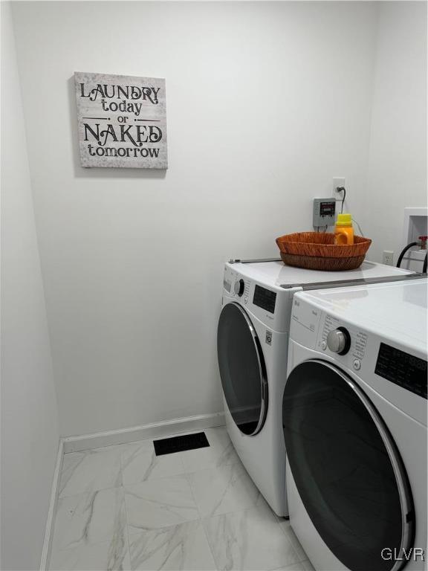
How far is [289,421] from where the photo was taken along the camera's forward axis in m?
1.20

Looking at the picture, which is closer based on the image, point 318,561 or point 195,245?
point 318,561

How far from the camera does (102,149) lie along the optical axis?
5.41 feet

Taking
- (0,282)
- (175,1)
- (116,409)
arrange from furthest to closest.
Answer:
(116,409), (175,1), (0,282)

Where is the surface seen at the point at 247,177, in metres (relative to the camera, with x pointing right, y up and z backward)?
(0.17, 0.53, -1.88)

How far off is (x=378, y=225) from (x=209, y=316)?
100cm

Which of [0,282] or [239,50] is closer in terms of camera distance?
[0,282]

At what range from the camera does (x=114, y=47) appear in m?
1.60

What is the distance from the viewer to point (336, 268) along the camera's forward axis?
61.8 inches

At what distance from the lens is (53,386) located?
1.78m

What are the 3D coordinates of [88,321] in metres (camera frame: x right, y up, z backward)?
(-0.60, -0.17, -1.81)

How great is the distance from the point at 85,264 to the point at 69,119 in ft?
2.04

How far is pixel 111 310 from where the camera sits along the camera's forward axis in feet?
5.99

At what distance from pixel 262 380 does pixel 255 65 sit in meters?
1.43

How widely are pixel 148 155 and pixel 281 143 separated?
0.67 metres

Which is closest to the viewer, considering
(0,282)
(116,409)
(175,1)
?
(0,282)

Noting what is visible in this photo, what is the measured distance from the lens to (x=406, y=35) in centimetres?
171

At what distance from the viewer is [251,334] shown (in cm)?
142

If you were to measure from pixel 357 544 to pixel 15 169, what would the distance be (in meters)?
1.55

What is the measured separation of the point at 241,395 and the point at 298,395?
0.52 metres

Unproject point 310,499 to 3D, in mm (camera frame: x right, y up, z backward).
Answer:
(290, -643, -1146)

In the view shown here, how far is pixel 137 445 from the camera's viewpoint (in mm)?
1936

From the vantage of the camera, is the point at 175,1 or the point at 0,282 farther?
the point at 175,1
